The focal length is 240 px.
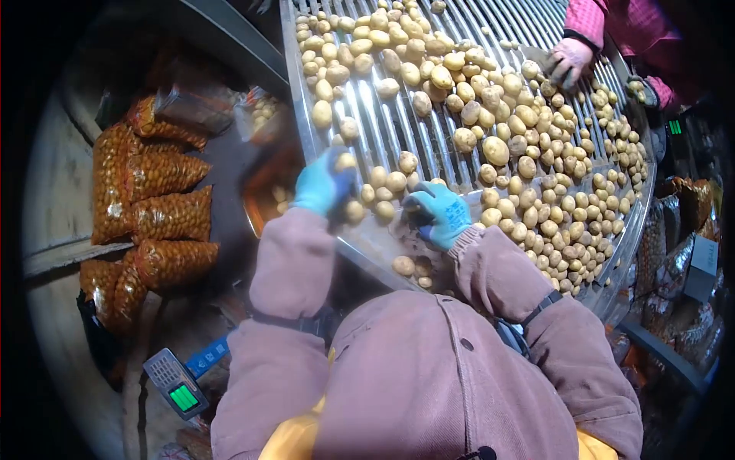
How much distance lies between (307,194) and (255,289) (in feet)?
0.536

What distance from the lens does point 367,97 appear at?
1.419 feet

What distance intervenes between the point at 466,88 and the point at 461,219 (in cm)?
26.8

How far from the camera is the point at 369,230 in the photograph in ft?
1.590

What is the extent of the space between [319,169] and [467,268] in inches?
10.87

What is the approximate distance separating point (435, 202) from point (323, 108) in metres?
0.285

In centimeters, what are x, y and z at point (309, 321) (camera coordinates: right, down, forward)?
(-10.6, 12.7, 32.2)

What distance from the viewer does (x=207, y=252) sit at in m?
1.262

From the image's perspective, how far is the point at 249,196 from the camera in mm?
695

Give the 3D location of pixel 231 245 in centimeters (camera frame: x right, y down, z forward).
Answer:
(-105.5, 6.8, 142.1)

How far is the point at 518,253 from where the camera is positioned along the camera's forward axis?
12.19 inches

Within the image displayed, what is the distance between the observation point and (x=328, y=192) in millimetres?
351

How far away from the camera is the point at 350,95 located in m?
0.440

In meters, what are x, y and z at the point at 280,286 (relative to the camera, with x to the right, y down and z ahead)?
(-0.138, 0.069, 0.296)

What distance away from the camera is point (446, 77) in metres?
0.348

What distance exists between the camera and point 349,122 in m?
0.417

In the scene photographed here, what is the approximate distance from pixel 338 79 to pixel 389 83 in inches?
4.11
